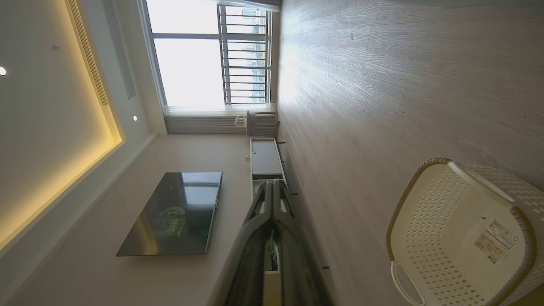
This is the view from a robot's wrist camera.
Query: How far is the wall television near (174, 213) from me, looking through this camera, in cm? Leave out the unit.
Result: 215
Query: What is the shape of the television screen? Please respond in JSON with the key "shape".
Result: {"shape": "rectangular"}
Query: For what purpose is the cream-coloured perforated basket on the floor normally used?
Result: It is normally used for holding and carrying items such as laundry.
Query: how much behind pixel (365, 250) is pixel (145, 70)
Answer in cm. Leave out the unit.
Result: 268
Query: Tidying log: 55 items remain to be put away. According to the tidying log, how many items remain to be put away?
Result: There are 55 items remaining to be put away.
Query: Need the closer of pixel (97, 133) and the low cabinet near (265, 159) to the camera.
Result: low cabinet near (265, 159)
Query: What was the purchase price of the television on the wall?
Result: The photo cannot show that.
